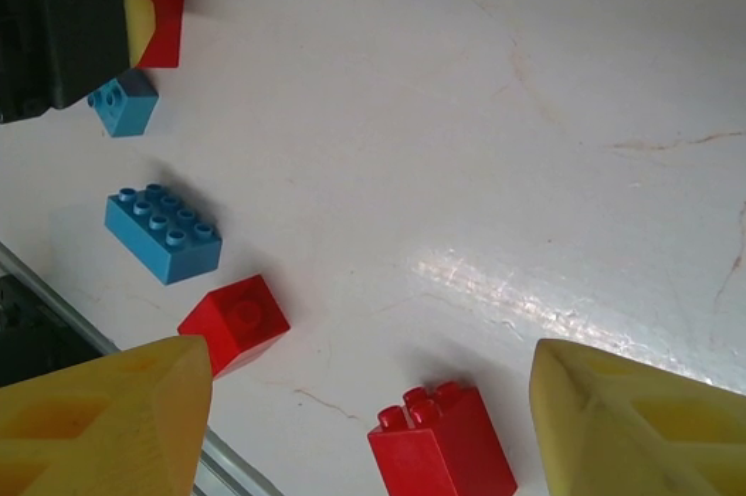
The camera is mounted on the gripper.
(1) I need to line up with the blue brick at (162, 233). How far sideways? Round it. Answer in a sentence.
Solution: Centering the tool tip on the blue brick at (162, 233) calls for a sideways translation of 11 cm left.
(2) I need to line up with the red lego at (437, 449). How far sideways? Round it. Answer in a sentence.
Solution: Centering the tool tip on the red lego at (437, 449) calls for a sideways translation of 2 cm right.
(3) in gripper-cam coordinates, is the red lego at (437, 449) an up move or a down move? Answer in a sentence.
Solution: In the camera picture, the vertical way to aim at the red lego at (437, 449) is down.
(4) What's the distance from my viewpoint to the blue brick at (162, 233)? Round it. Answer in a sentence.
Solution: The camera sees the blue brick at (162, 233) at a depth of 28 cm.
(5) What is the depth gap between the gripper fingertips and the red lego at (437, 449), along the approach direction only? Round it. Answer in a sentence.
Solution: Depth-wise, along the approach, the red lego at (437, 449) lies in front of the fingers by 5 cm.
